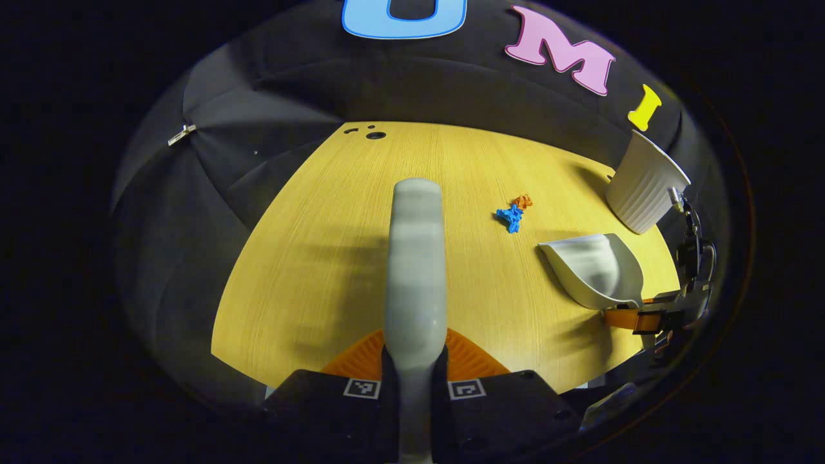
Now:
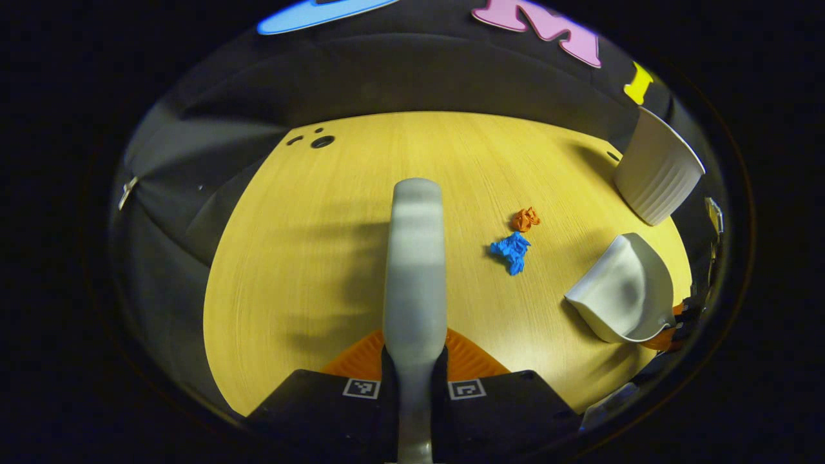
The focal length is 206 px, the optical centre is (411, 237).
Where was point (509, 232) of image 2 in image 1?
[509, 206]
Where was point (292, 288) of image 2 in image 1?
[347, 224]
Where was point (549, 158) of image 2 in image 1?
[549, 171]
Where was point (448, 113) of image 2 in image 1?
[475, 130]
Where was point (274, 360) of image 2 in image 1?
[312, 278]
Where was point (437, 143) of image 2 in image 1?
[465, 150]
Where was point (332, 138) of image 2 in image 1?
[383, 134]
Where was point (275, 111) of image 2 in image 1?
[336, 104]
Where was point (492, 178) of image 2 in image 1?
[502, 177]
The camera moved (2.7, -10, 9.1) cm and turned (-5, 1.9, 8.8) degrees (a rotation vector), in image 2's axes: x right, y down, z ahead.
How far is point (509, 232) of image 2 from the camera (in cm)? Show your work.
Match in image 1: (509, 206)
Lens distortion: too large to triangulate
Depth by eye ≈ 23.6 cm
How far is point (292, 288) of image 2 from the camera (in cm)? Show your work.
Match in image 1: (347, 224)
Lens distortion: too large to triangulate
Depth by eye ≈ 20.7 cm
